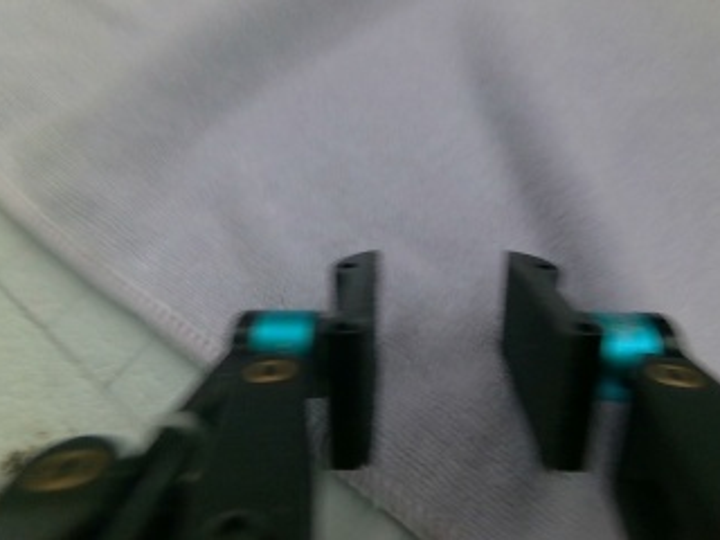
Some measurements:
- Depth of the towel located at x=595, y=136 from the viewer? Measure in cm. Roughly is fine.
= 14
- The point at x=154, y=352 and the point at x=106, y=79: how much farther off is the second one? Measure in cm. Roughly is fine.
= 4
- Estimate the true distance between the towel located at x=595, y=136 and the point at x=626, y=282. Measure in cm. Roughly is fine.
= 5
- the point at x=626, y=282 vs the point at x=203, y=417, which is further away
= point at x=626, y=282
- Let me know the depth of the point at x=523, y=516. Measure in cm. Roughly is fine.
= 10
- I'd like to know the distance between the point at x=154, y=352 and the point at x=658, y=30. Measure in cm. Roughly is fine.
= 18
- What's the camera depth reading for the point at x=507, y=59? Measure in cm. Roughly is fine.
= 15
